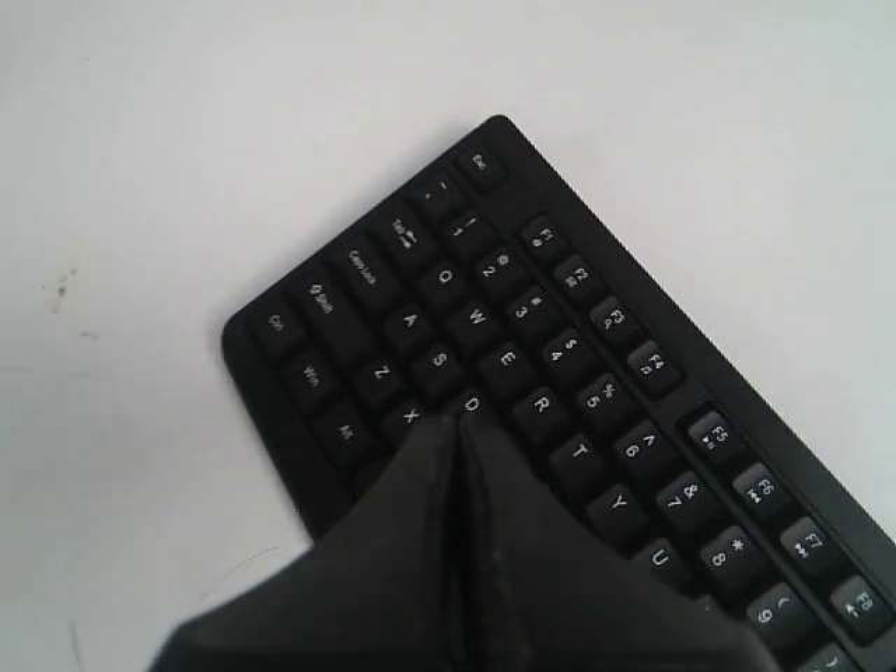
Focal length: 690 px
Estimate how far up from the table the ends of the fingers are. 5.2 inches.
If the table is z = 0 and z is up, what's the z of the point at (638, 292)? 1.0 inches.
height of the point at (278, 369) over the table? 0.7 inches.
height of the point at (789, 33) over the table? 0.0 inches.
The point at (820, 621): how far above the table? 1.1 inches.
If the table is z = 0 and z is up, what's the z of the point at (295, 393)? 0.7 inches.
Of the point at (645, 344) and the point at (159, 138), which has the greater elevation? The point at (645, 344).
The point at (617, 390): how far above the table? 1.1 inches.
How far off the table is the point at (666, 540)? 1.1 inches.
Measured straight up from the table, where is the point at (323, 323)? 0.8 inches.
